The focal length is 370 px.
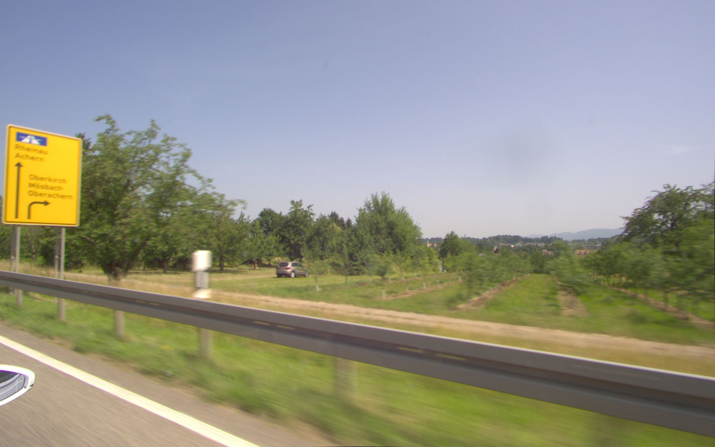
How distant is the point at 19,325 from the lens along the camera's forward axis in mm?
5992

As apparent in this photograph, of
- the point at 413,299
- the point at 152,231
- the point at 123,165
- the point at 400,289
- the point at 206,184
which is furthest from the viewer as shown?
the point at 400,289

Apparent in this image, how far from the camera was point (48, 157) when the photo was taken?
420 inches

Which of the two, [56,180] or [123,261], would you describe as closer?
[56,180]

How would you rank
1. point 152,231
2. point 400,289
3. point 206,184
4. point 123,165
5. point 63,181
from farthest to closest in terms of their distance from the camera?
1. point 400,289
2. point 123,165
3. point 206,184
4. point 152,231
5. point 63,181

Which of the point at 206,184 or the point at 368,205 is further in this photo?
the point at 368,205

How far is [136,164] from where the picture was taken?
46.5 ft

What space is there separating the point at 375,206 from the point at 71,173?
49287 mm

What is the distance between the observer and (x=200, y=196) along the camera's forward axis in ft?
53.5

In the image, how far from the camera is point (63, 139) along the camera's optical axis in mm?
10987

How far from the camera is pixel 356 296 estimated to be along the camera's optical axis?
21914mm

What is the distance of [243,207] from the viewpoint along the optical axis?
46.4 ft

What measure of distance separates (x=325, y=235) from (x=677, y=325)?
139ft

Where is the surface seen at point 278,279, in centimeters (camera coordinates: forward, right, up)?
(3329, -723, -434)

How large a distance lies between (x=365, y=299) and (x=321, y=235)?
34.0 m

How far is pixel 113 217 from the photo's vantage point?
14.8 meters

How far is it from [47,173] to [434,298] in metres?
18.0

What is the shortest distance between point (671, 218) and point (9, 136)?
187 feet

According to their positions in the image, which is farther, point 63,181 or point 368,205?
point 368,205

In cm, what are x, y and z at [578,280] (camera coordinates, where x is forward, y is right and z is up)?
(1676, 1010, -220)

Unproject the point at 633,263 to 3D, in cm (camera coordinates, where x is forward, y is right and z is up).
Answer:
(2500, 1884, -219)

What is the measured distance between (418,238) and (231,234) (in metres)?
29.2

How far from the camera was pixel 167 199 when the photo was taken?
1381 cm
